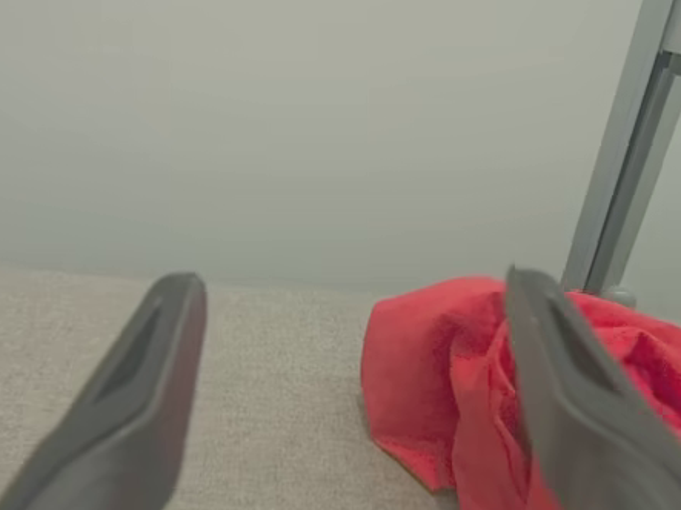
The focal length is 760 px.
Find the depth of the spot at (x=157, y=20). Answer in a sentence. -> It's about 582 mm away.
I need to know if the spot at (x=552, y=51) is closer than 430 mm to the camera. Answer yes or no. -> no
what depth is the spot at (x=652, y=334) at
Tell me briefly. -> Maybe 259 mm.
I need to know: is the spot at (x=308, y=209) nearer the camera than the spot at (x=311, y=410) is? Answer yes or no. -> no
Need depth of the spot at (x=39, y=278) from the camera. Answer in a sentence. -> It's about 420 mm away.
